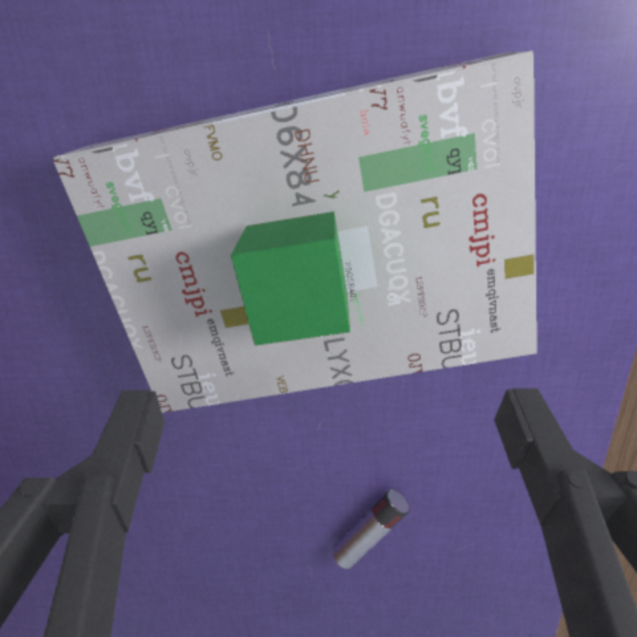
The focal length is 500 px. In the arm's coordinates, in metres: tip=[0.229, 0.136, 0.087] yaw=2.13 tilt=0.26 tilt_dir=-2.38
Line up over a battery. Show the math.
Battery: pixel (370, 528)
Spot straight below the gripper: (331, 331)
Gap right in the picture: about 0.031 m
Gap up in the picture: about -0.179 m
Picture right, in the arm's axes = (cos(yaw), sin(yaw)) = (cos(2.13), sin(2.13)) = (-0.531, 0.848)
Picture up, in the arm's axes = (-sin(yaw), cos(yaw)) = (-0.848, -0.531)
Move = gap right * picture right + gap up * picture up = 0.031 * (-0.531, 0.848) + (-0.179) * (-0.848, -0.531) = (0.135, 0.121) m
New position = tip + move = (0.229, 0.136) + (0.135, 0.121) = (0.364, 0.257) m
Distance to move = sqrt(0.135^2 + 0.121^2) = 0.181 m
Already lined up (within 0.02 m)? 0.181 >= 0.02, so no
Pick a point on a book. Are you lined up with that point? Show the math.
Book: pixel (393, 202)
Spot straight below the gripper: (331, 331)
Gap right in the picture: about 0.025 m
Gap up in the picture: about 0.042 m
Picture right, in the arm's axes = (cos(yaw), sin(yaw)) = (cos(2.13), sin(2.13)) = (-0.531, 0.848)
Picture up, in the arm's axes = (-sin(yaw), cos(yaw)) = (-0.848, -0.531)
Move = gap right * picture right + gap up * picture up = 0.025 * (-0.531, 0.848) + 0.042 * (-0.848, -0.531) = (-0.049, -0.001) m
New position = tip + move = (0.229, 0.136) + (-0.049, -0.001) = (0.180, 0.135) m
Distance to move = sqrt((-0.049)^2 + (-0.001)^2) = 0.049 m
Lined up (within 0.02 m)? 0.049 >= 0.02, so no
